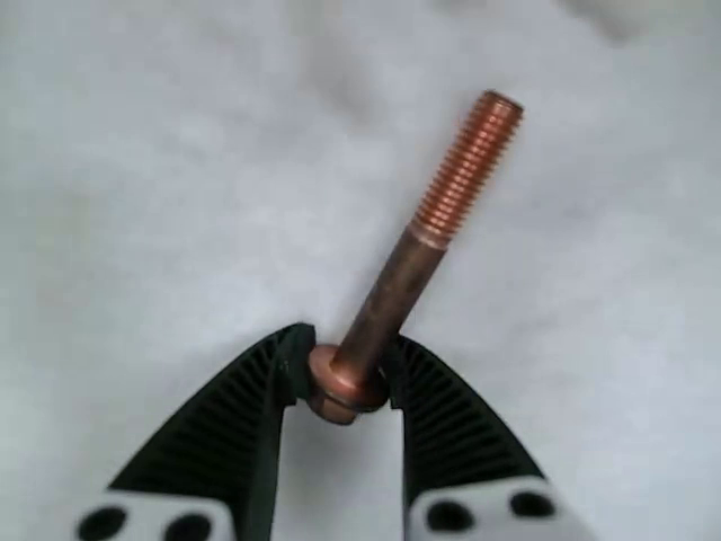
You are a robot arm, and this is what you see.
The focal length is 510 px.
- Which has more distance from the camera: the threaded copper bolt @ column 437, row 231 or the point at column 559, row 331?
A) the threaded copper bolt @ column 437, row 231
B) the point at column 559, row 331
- B)
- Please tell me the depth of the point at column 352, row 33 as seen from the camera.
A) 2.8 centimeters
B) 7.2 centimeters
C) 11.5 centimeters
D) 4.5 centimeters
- C)
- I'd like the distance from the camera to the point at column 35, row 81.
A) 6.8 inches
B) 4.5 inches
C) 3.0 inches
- B)
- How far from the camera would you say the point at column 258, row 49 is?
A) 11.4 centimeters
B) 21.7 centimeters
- A)
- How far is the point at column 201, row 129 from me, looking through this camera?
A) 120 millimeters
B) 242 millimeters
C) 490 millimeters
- A)
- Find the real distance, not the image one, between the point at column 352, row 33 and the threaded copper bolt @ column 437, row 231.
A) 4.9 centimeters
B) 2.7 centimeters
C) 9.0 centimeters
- A)
